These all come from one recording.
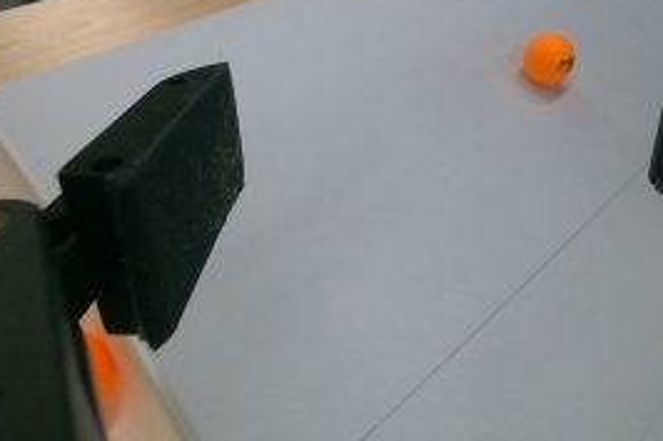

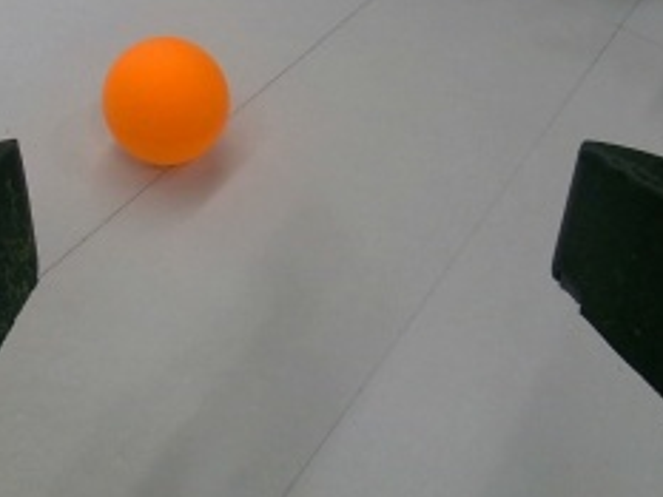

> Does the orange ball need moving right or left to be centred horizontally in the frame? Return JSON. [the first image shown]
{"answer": "left"}
